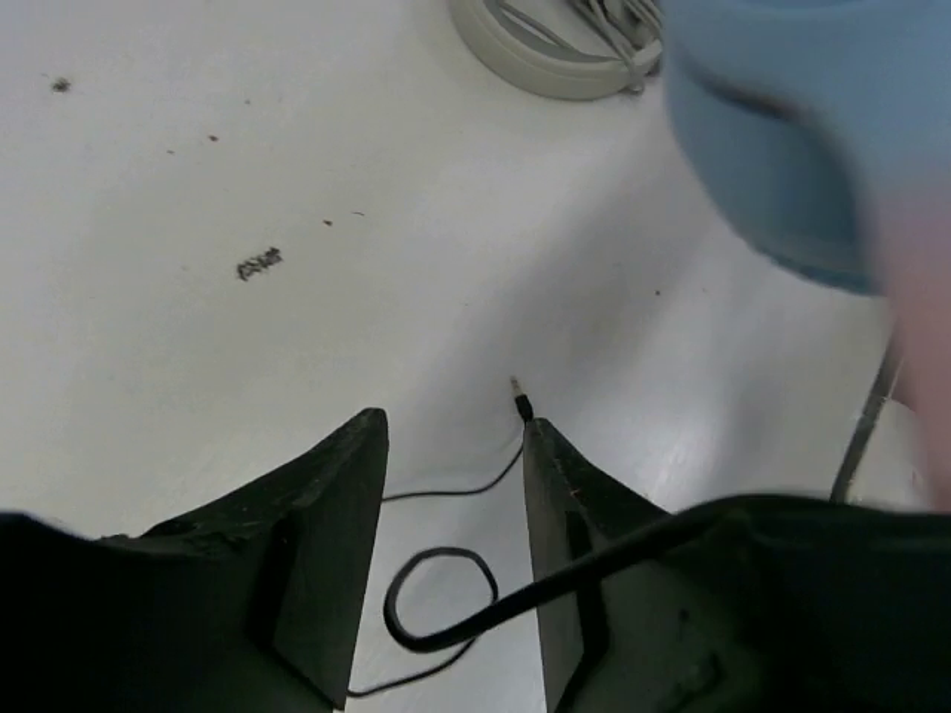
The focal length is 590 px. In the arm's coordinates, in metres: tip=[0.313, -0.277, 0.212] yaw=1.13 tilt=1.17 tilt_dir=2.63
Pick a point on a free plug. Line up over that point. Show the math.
Free plug: pixel (520, 401)
Going straight down, the gripper lands at: (414, 485)
Gap right in the picture ~ 0.063 m
Gap up in the picture ~ 0.051 m
Picture right, in the arm's axes = (cos(yaw), sin(yaw)) = (cos(1.13), sin(1.13)) = (0.427, 0.904)
Picture up, in the arm's axes = (-sin(yaw), cos(yaw)) = (-0.904, 0.427)
Move = gap right * picture right + gap up * picture up = 0.063 * (0.427, 0.904) + 0.051 * (-0.904, 0.427) = (-0.019, 0.079) m
Target = tip + move = (0.313, -0.277) + (-0.019, 0.079) = (0.294, -0.198) m
Distance to move = sqrt((-0.019)**2 + 0.079**2) = 0.081 m
Already lined up (within 0.02 m)? 0.081 >= 0.02, so no
